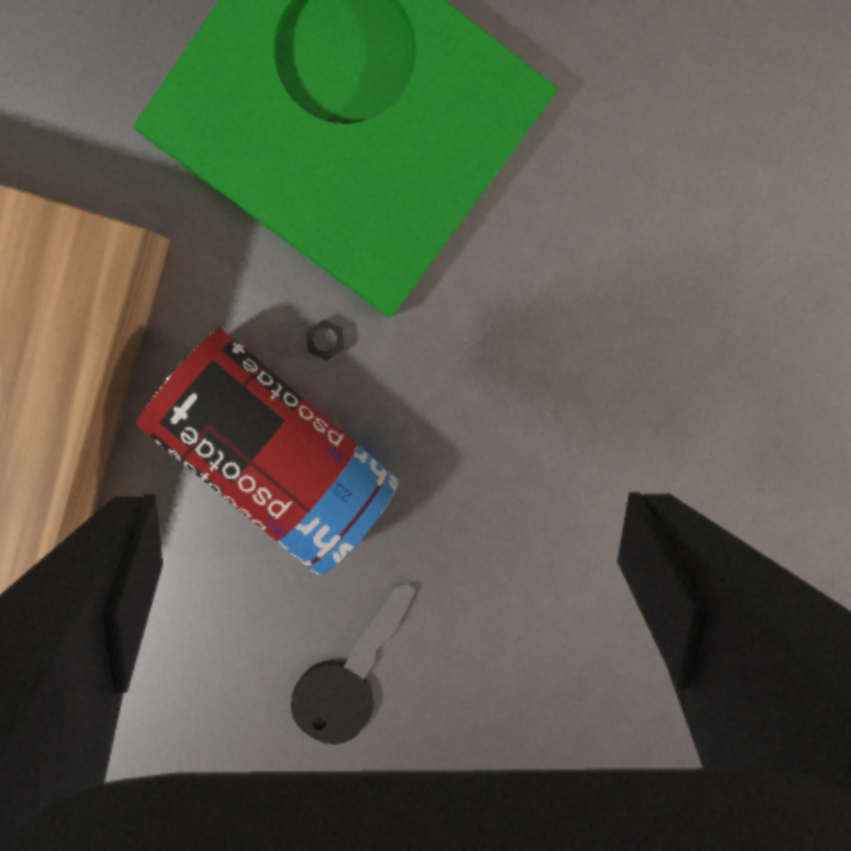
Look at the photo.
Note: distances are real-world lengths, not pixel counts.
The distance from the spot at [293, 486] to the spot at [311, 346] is 0.043 metres.
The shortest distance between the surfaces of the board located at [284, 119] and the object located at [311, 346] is 0.010 metres.
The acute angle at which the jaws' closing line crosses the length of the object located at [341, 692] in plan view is 56°.
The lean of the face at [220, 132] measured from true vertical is 90°.
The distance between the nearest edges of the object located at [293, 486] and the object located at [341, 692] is 0.023 metres.
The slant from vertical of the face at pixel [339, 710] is 90°.
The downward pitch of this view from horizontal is 81°.
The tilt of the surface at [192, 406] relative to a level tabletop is 3°.
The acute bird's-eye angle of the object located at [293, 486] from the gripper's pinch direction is 41°.
